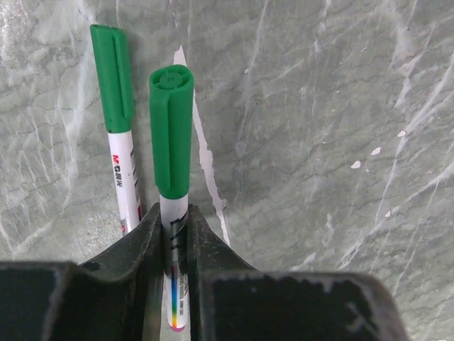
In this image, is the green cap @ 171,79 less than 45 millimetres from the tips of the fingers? no
